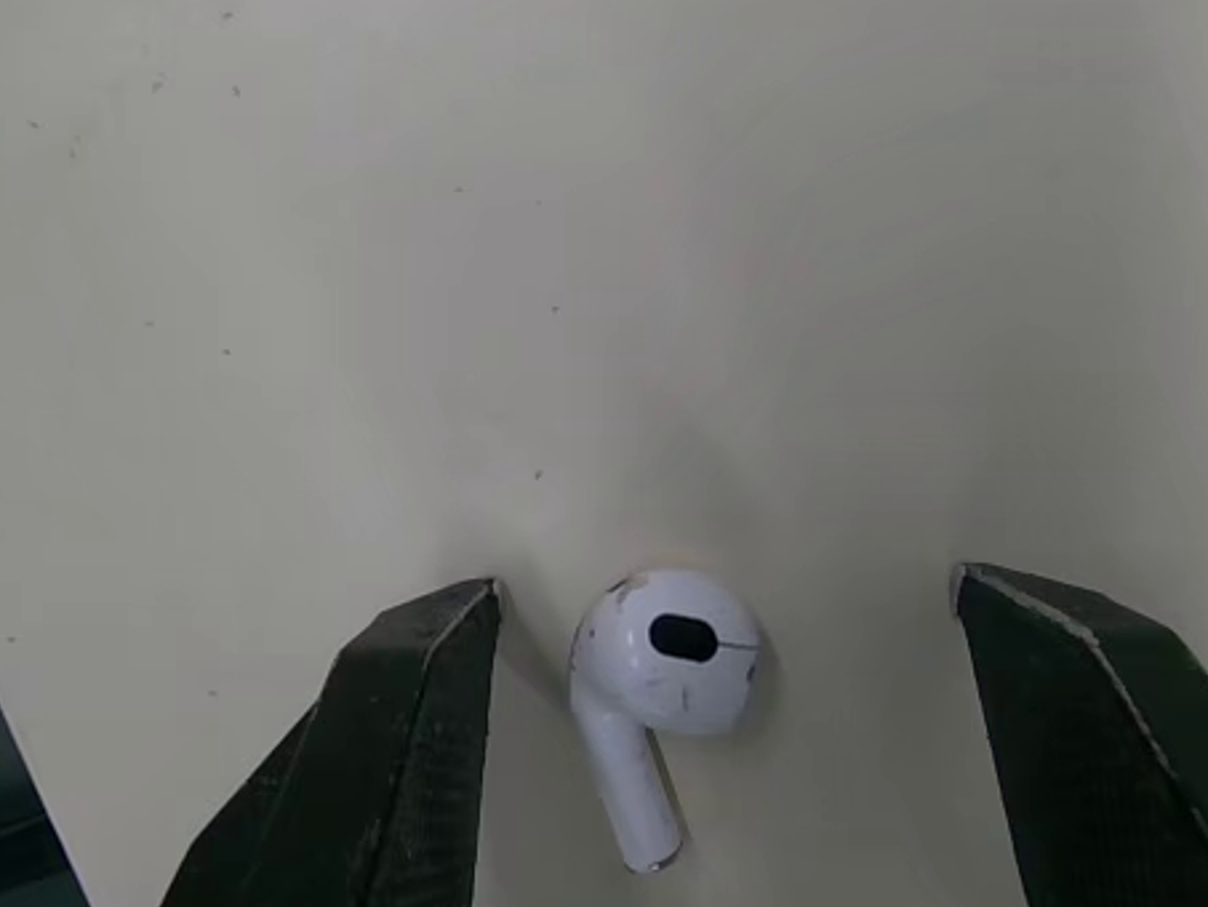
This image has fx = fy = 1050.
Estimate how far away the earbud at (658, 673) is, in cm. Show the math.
Actual span ~ 2.4 cm
Edges: (601, 795), (705, 576)
Apparent span = sqrt((705 - 601)**2 + (795 - 576)**2) = 242 px
Distance from the camera = focal length * actual span / apparent span = 1050 * 2.4 / 242 = 10.4 cm
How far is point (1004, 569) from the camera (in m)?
0.10
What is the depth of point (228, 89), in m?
0.10
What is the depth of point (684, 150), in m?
0.10
